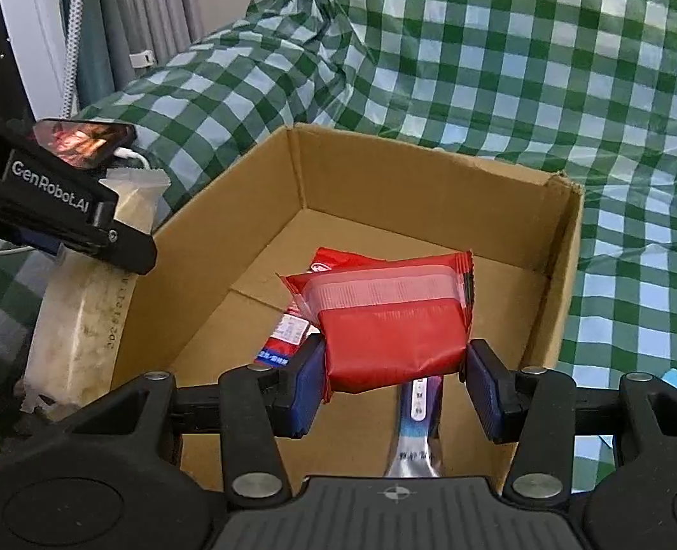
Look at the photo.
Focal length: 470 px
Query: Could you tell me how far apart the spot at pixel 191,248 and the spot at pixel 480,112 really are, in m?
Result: Estimated: 0.431 m.
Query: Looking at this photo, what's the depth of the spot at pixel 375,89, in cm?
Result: Somewhere near 62.8 cm.
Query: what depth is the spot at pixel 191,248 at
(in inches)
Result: Around 14.5 in.
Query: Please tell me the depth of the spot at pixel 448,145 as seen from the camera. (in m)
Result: About 0.607 m.
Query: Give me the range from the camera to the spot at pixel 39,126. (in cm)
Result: Its depth is about 41.6 cm.
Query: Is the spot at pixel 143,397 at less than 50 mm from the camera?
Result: No.
